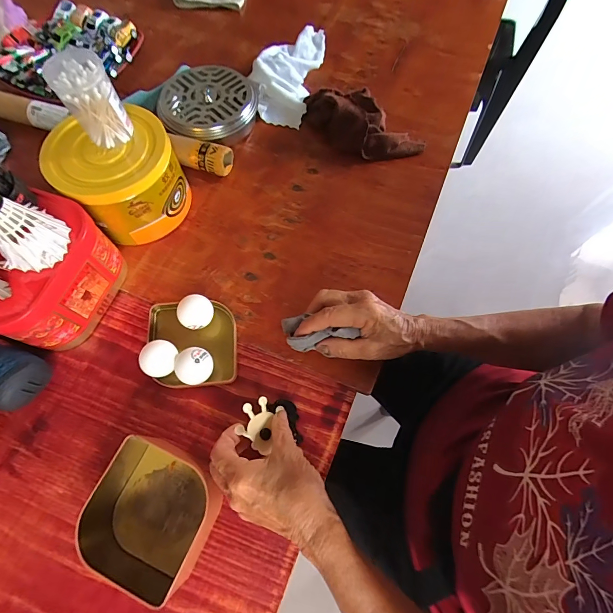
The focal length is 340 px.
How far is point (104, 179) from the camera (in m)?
0.38
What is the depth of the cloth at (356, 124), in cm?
49.8
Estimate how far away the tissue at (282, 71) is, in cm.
55.2
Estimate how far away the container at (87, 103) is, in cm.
36.2
